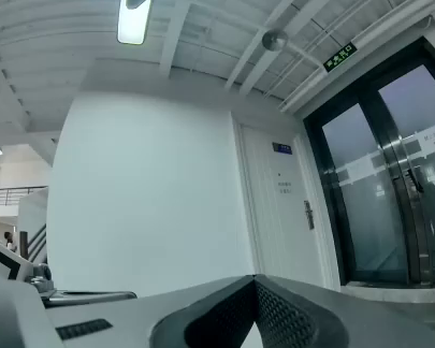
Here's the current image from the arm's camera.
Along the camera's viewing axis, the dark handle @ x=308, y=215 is 1.55 m out.
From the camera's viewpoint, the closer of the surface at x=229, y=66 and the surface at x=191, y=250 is the surface at x=191, y=250.
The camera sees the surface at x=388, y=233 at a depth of 1.00 m.
